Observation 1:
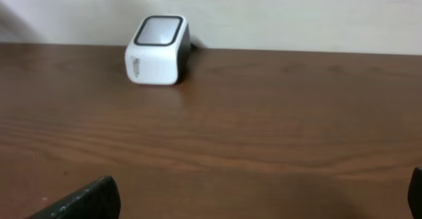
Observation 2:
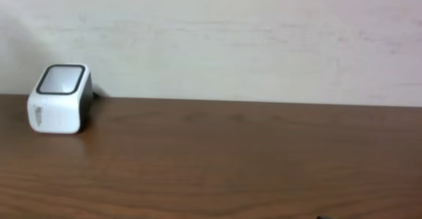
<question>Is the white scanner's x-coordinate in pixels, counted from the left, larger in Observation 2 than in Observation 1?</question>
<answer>no</answer>
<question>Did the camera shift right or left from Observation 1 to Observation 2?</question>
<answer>right</answer>
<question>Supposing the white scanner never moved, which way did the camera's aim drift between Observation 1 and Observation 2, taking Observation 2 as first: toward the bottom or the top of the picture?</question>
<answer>the bottom</answer>
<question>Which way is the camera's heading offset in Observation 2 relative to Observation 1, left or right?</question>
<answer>right</answer>
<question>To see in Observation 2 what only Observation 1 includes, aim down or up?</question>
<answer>down</answer>
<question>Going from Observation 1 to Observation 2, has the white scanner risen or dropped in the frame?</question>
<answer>dropped</answer>
